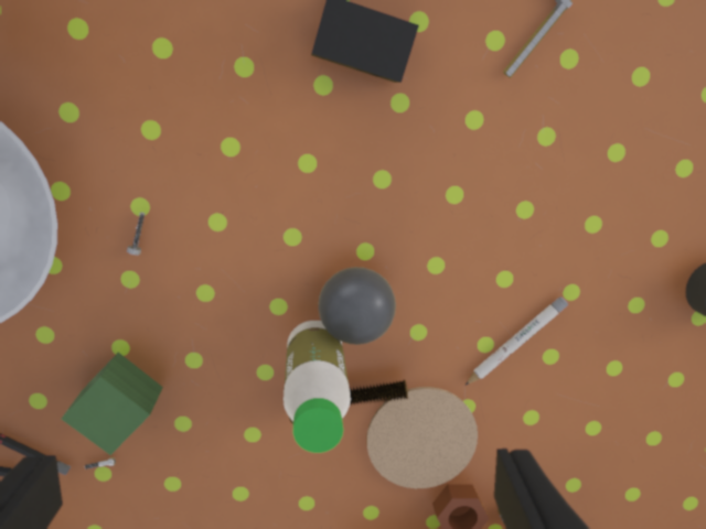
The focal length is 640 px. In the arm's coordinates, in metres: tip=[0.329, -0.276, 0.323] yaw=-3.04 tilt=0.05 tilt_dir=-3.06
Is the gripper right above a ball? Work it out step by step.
Ball: pixel (356, 305)
Spot straight below the gripper: (298, 174)
Error right in the picture ~ 0.039 m
Error up in the picture ~ -0.083 m
Picture right, in the arm's axes = (cos(yaw), sin(yaw)) = (cos(-3.04), sin(-3.04)) = (-0.995, -0.101)
Picture up, in the arm's axes = (-sin(yaw), cos(yaw)) = (0.101, -0.995)
Move = error right * picture right + error up * picture up = 0.039 * (-0.995, -0.101) + (-0.083) * (0.101, -0.995) = (-0.047, 0.079) m
Goal = tip + move = (0.329, -0.276) + (-0.047, 0.079) = (0.282, -0.197) m
Length of the move = sqrt((-0.047)**2 + 0.079**2) = 0.092 m
Lined up (within 0.02 m)? 0.092 >= 0.02, so no
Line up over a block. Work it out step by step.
Block: pixel (364, 40)
Spot straight below the gripper: (298, 174)
Error right in the picture ~ 0.047 m
Error up in the picture ~ 0.092 m
Picture right, in the arm's axes = (cos(yaw), sin(yaw)) = (cos(-3.04), sin(-3.04)) = (-0.995, -0.101)
Picture up, in the arm's axes = (-sin(yaw), cos(yaw)) = (0.101, -0.995)
Move = error right * picture right + error up * picture up = 0.047 * (-0.995, -0.101) + 0.092 * (0.101, -0.995) = (-0.037, -0.096) m
Goal = tip + move = (0.329, -0.276) + (-0.037, -0.096) = (0.292, -0.372) m
Length of the move = sqrt((-0.037)**2 + (-0.096)**2) = 0.103 m
Already lined up (within 0.02 m)? 0.103 >= 0.02, so no
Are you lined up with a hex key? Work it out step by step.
Hex key: pixel (537, 36)
Spot straight below the gripper: (298, 174)
Error right in the picture ~ 0.170 m
Error up in the picture ~ 0.095 m
Picture right, in the arm's axes = (cos(yaw), sin(yaw)) = (cos(-3.04), sin(-3.04)) = (-0.995, -0.101)
Picture up, in the arm's axes = (-sin(yaw), cos(yaw)) = (0.101, -0.995)
Move = error right * picture right + error up * picture up = 0.170 * (-0.995, -0.101) + 0.095 * (0.101, -0.995) = (-0.160, -0.112) m
Goal = tip + move = (0.329, -0.276) + (-0.160, -0.112) = (0.169, -0.388) m
Length of the move = sqrt((-0.160)**2 + (-0.112)**2) = 0.195 m
Lined up (within 0.02 m)? 0.195 >= 0.02, so no
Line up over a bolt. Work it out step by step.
Bolt: pixel (136, 240)
Spot straight below the gripper: (298, 174)
Error right in the picture ~ -0.118 m
Error up in the picture ~ -0.045 m
Picture right, in the arm's axes = (cos(yaw), sin(yaw)) = (cos(-3.04), sin(-3.04)) = (-0.995, -0.101)
Picture up, in the arm's axes = (-sin(yaw), cos(yaw)) = (0.101, -0.995)
Move = error right * picture right + error up * picture up = -0.118 * (-0.995, -0.101) + (-0.045) * (0.101, -0.995) = (0.113, 0.057) m
Goal = tip + move = (0.329, -0.276) + (0.113, 0.057) = (0.442, -0.219) m
Length of the move = sqrt(0.113**2 + 0.057**2) = 0.127 m
Already lined up (within 0.02 m)? 0.127 >= 0.02, so no
